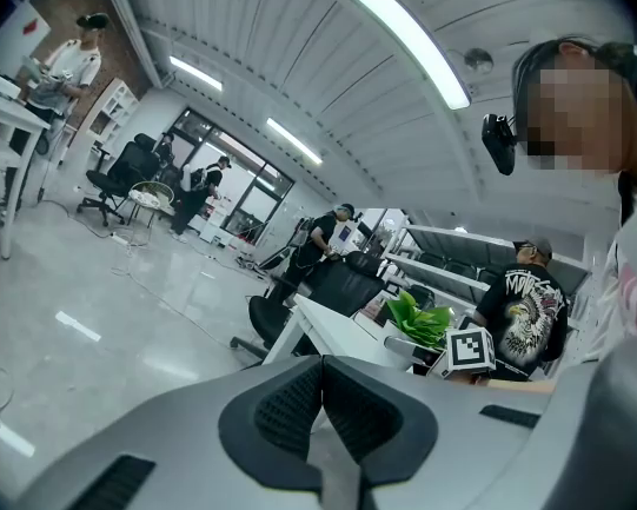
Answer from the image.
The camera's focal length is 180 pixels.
**Question:** Need to know the nearer one: the point at <417, 153> or the point at <245, 359>. Format: JSON
**Answer:** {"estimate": "point at <245, 359>"}

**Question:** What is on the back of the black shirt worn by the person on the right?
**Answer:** It has a large printed picture of an eagle with pale lettering above it.

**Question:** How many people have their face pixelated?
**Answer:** Just one.

**Question:** In this photo, does the distant plant at <418, 320> lie less than 0.18 m from the point the shot was taken from? Format: JSON
**Answer:** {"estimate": false}

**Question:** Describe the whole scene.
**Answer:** This is a bright indoor workspace with a shiny pale floor, white walls and long ceiling lights, seen at a tilt through a wide-angle lens. Several people are standing around the room among white tables, shelves and black office chairs. A dark gripper is at the bottom of the view, and a person with a pixelated face is close by on the right.

